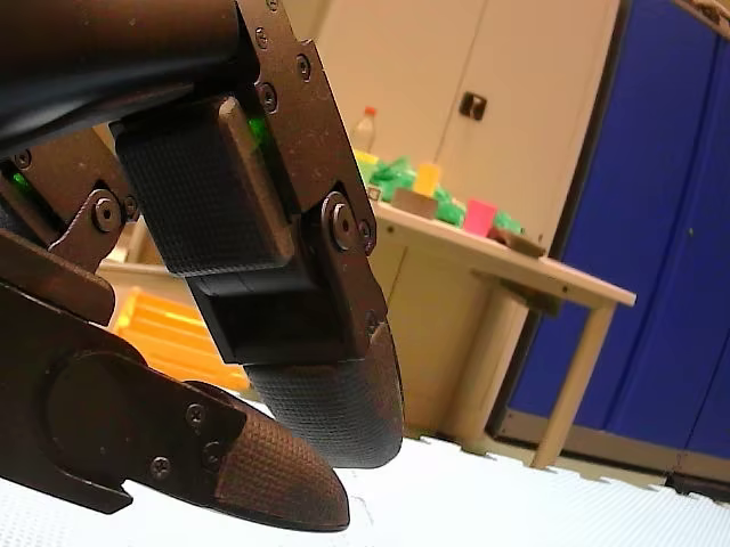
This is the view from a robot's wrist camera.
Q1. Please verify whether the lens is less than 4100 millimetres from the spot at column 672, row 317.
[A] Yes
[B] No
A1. [A]

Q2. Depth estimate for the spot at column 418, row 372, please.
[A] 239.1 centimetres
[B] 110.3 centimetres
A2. [A]

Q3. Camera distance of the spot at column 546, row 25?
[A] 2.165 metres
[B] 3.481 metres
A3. [A]

